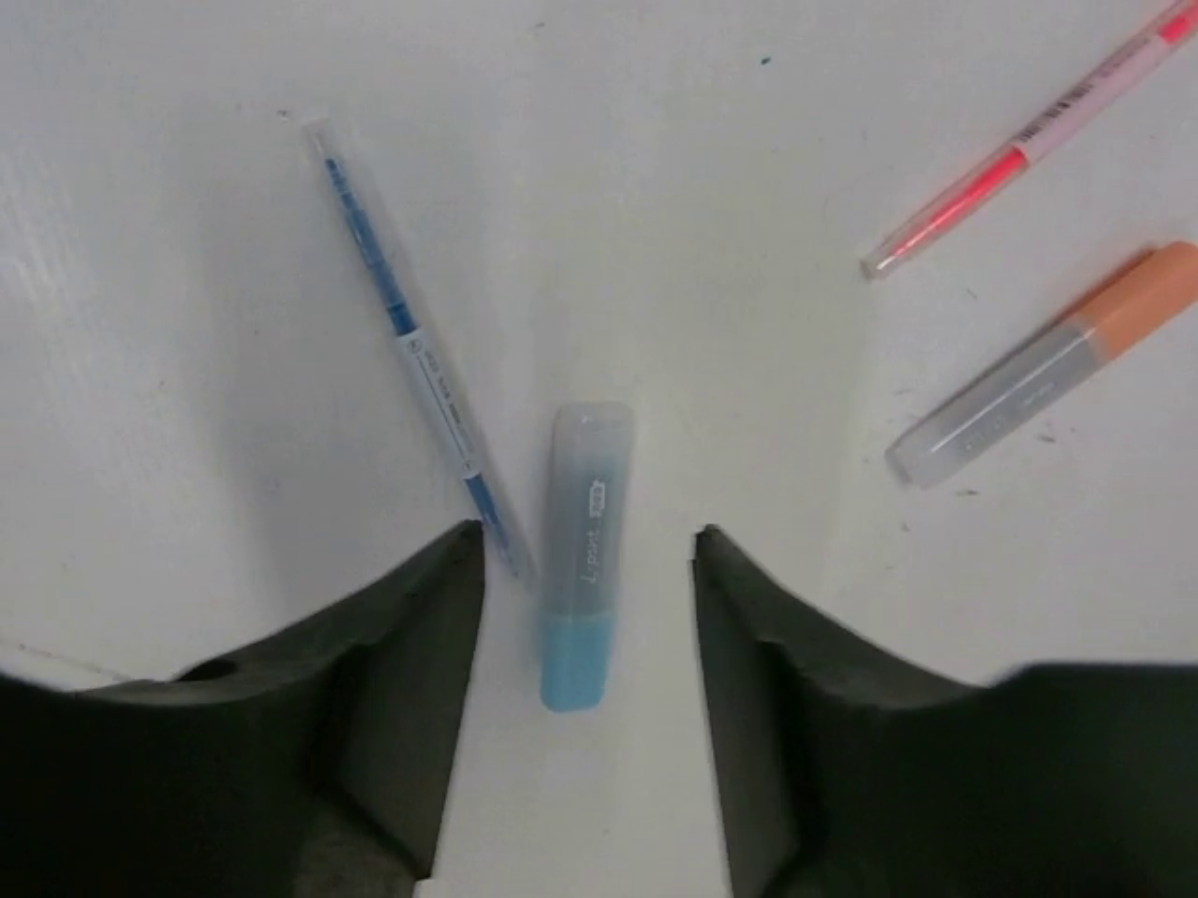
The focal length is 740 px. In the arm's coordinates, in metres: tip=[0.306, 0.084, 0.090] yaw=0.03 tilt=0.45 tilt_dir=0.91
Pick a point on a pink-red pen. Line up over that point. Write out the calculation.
Pink-red pen: at (1150, 47)
Spot straight below the gripper: (518, 381)
Error right in the image ≈ 0.190 m
Error up in the image ≈ 0.084 m
Image right, in the arm's axes = (cos(yaw), sin(yaw)) = (cos(0.03), sin(0.03)) = (1.000, 0.030)
Image up, in the arm's axes = (-sin(yaw), cos(yaw)) = (-0.030, 1.000)
Move = error right * image right + error up * image up = 0.190 * (1.000, 0.030) + 0.084 * (-0.030, 1.000) = (0.187, 0.090) m
New position = tip + move = (0.306, 0.084) + (0.187, 0.090) = (0.493, 0.174) m
Length of the move = sqrt(0.187^2 + 0.090^2) = 0.208 m
Lined up already (within 0.02 m)? 0.208 >= 0.02, so no
